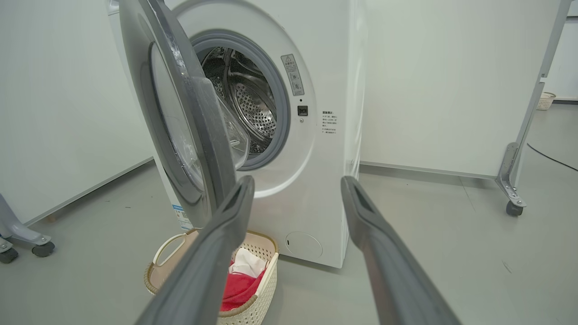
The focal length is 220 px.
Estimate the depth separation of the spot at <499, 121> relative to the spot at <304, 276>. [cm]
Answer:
14.4 cm behind.
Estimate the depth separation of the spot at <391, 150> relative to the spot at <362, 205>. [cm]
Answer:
92.2 cm behind.
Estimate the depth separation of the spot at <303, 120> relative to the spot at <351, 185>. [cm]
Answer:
37.8 cm behind.
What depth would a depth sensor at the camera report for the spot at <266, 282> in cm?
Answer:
About 49.2 cm.
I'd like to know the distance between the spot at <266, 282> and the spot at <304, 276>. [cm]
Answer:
~19.8 cm
